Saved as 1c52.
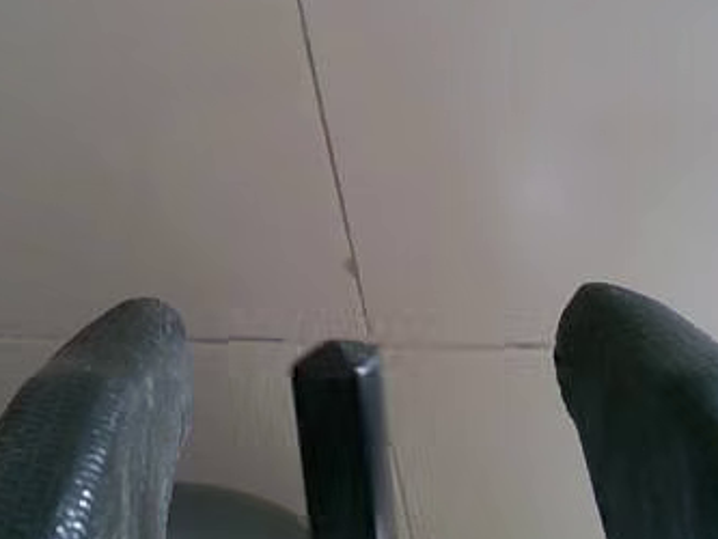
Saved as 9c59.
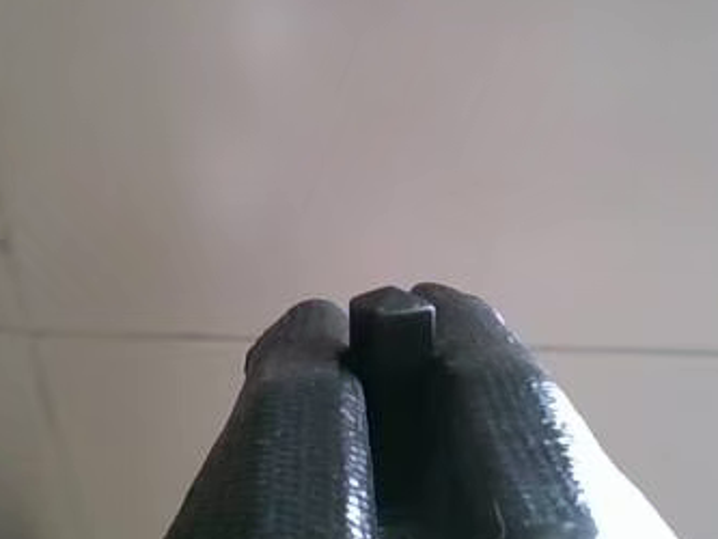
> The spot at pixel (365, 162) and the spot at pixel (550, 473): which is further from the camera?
the spot at pixel (365, 162)
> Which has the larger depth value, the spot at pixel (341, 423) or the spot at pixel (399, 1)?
the spot at pixel (399, 1)
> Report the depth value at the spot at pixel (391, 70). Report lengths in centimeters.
23.4cm
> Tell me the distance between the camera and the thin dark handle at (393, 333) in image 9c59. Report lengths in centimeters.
8.1cm
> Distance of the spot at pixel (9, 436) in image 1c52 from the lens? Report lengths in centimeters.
6.7cm
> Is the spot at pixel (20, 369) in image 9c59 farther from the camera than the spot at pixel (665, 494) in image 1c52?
yep
